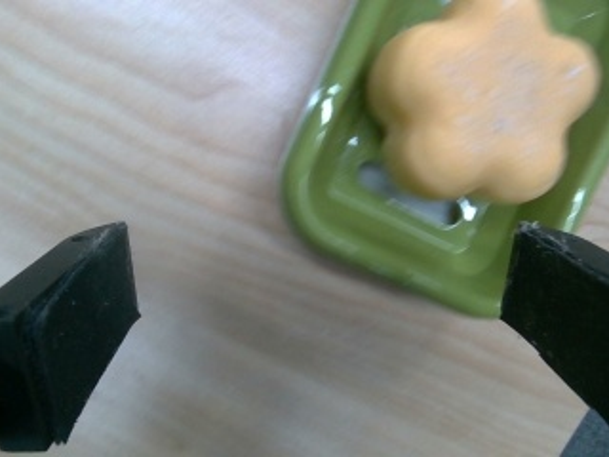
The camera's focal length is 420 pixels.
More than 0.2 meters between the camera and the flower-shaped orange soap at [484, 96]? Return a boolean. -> False
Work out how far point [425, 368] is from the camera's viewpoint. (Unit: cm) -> 17.1 centimeters.
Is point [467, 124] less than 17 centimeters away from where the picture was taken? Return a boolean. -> True
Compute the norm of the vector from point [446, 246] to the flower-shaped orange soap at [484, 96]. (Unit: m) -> 0.060 meters.
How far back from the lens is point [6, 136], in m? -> 0.140 meters.
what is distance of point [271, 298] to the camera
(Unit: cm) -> 15.8 centimeters.
